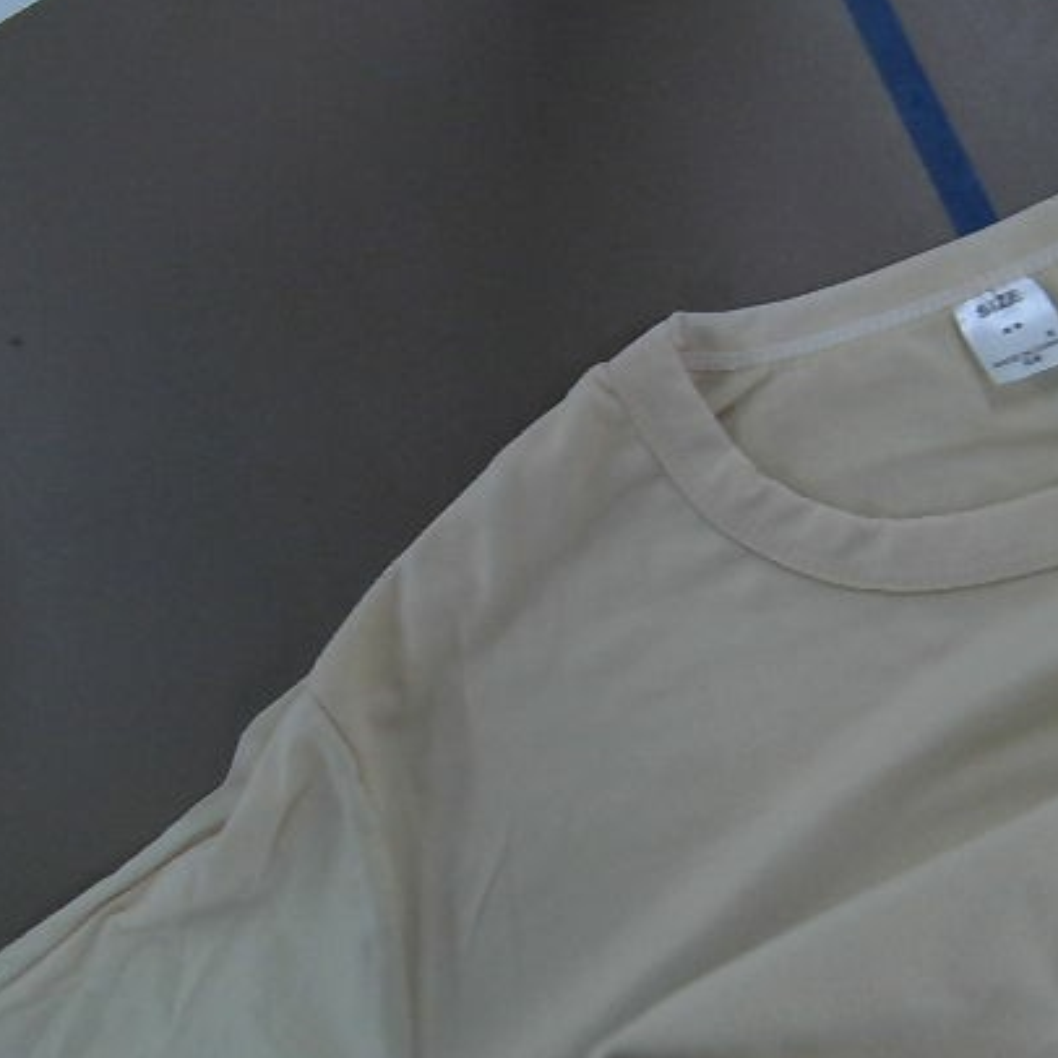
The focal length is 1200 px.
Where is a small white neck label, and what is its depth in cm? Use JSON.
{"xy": [1015, 329], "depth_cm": 28.8}
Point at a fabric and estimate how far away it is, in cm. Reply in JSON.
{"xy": [811, 764], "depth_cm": 28.4}
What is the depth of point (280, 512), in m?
0.352
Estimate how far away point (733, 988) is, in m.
0.263
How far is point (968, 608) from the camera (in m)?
0.283
